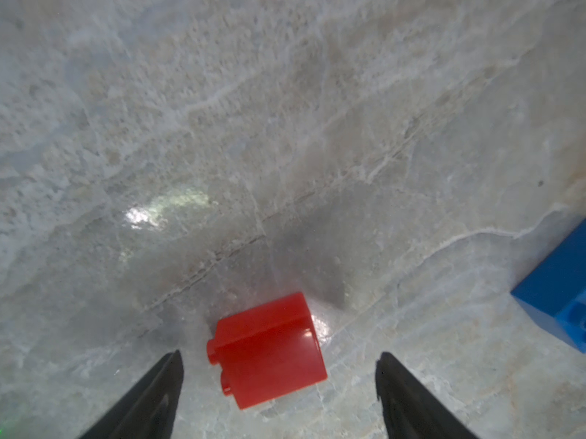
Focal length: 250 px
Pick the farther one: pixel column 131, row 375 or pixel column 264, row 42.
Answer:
Pixel column 131, row 375 is the more distant one.
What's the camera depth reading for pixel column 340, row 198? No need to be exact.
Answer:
10 centimeters.
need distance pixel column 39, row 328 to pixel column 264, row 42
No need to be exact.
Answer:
~13 centimeters
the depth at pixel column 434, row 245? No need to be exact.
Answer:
Estimated at 11 centimeters.
